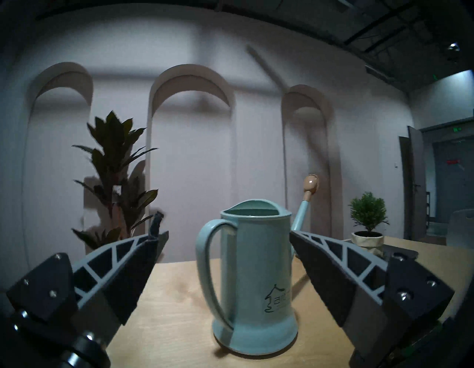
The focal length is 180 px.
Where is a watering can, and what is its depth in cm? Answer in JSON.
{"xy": [254, 322], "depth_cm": 22.6}
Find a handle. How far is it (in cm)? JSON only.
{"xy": [213, 226], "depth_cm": 21.9}
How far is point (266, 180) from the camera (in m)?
1.733
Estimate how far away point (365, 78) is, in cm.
232.9
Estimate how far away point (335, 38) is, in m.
2.132
